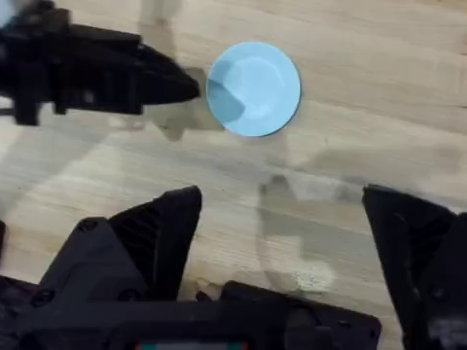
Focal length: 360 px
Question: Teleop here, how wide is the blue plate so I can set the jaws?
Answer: 11.6 cm

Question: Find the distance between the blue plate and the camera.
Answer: 43.3 cm

